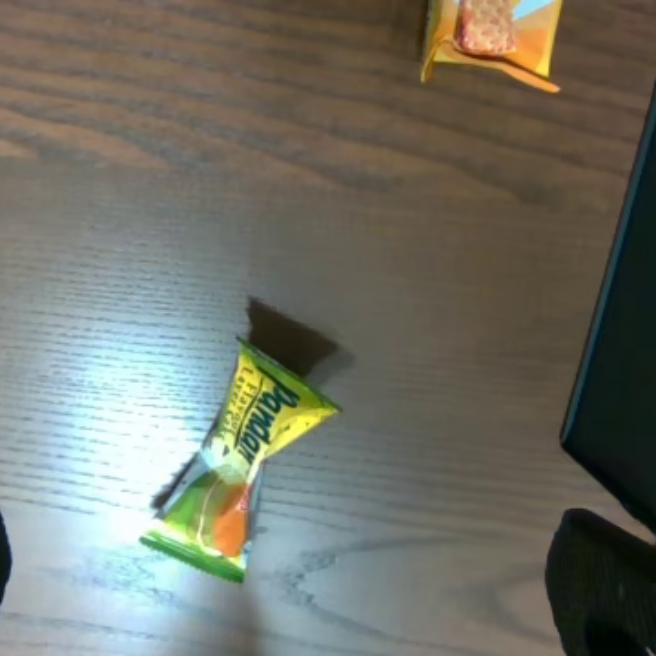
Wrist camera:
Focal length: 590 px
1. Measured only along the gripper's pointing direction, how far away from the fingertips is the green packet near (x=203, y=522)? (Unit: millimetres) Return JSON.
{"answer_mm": 144}
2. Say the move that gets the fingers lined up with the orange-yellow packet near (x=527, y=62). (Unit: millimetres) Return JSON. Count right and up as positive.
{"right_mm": 103, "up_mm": 64}
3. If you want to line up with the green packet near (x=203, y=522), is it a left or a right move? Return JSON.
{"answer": "left"}
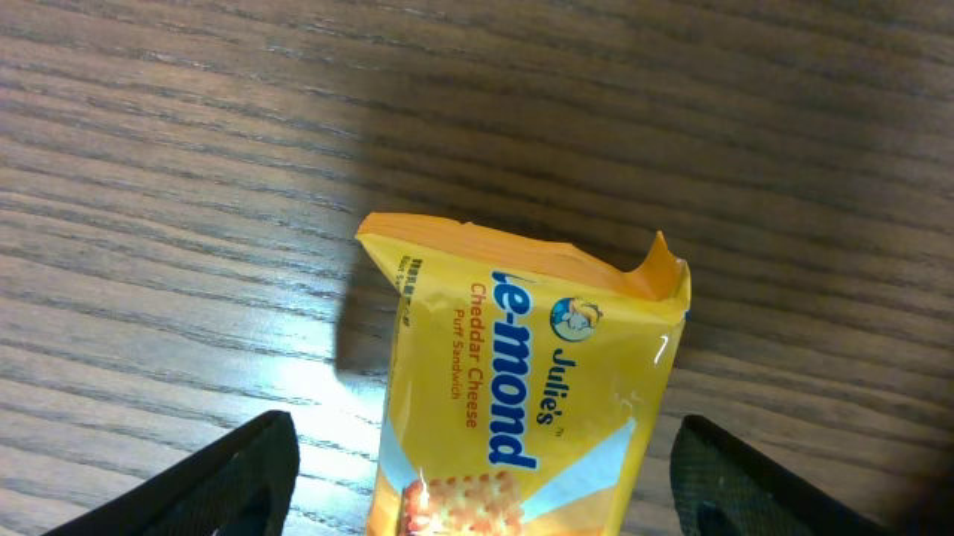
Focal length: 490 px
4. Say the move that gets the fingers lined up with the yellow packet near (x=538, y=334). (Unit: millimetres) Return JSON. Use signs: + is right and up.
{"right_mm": 11, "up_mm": 27}
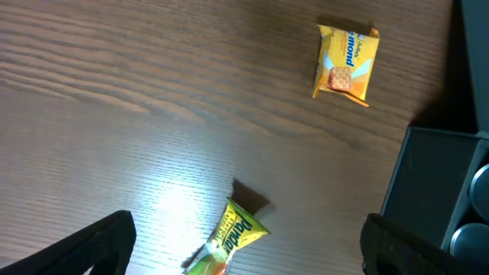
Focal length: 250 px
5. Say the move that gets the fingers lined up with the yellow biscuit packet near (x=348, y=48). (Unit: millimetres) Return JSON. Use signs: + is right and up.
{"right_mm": 97, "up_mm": 45}
